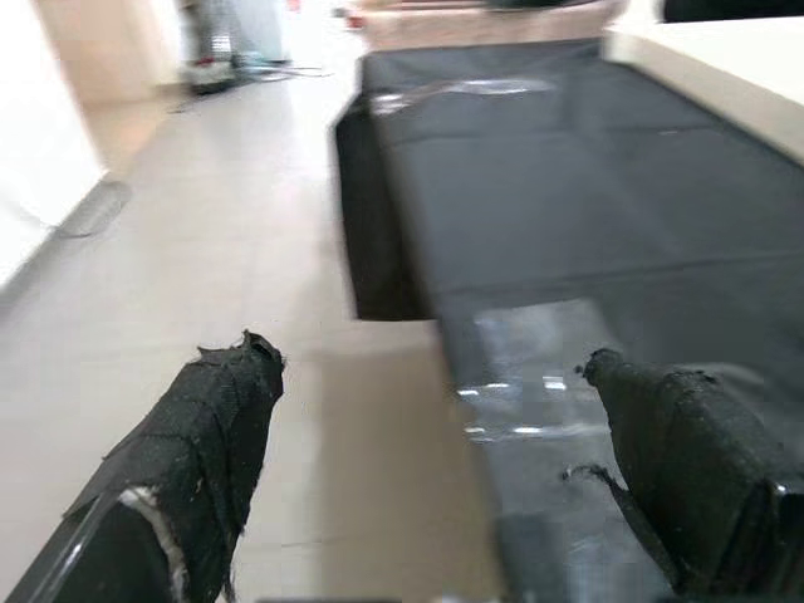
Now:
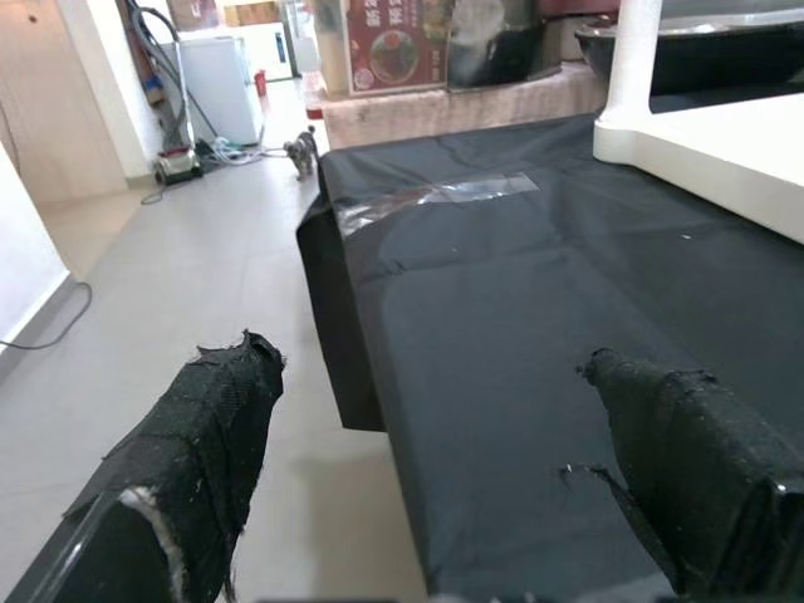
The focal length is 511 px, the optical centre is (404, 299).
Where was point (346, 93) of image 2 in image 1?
[384, 5]
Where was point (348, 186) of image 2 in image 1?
[387, 78]
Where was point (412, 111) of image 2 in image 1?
[449, 27]
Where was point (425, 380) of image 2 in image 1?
[443, 203]
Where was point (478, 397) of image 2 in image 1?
[482, 214]
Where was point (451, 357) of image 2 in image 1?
[465, 191]
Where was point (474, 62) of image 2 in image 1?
out of view
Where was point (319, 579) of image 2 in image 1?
[328, 447]
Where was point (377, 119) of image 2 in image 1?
[415, 32]
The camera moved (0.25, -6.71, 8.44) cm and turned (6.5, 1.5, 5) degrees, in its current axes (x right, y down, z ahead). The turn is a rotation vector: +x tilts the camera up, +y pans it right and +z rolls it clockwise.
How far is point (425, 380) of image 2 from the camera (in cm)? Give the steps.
Same point in image 1: (443, 203)
Lens distortion: small
Without the rotation = (443, 203) rotated by (-6.5, -1.5, -5) degrees = (423, 260)
Parallax in y = 260 - 380 = -120 px
Pixels from centre = 260 - 299 = -39 px
Depth = (focal length * move down - pixels from centre * move ahead) / parallax = (511 * (-6.71) - (-39) * 8.44) / (-120) = (-3428.81 - (-329.16)) / (-120) = -3099.65 / (-120) = 25.8 cm
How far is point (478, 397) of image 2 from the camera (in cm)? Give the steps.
Same point in image 1: (482, 214)
Lens distortion: small
Without the rotation = (482, 214) rotated by (-6.5, -1.5, -5) degrees = (462, 267)
Parallax in y = 267 - 397 = -130 px
Pixels from centre = 267 - 299 = -32 px
Depth = (focal length * move down - pixels from centre * move ahead) / parallax = (511 * (-6.71) - (-32) * 8.44) / (-130) = (-3428.81 - (-270.08)) / (-130) = -3158.73 / (-130) = 24.3 cm
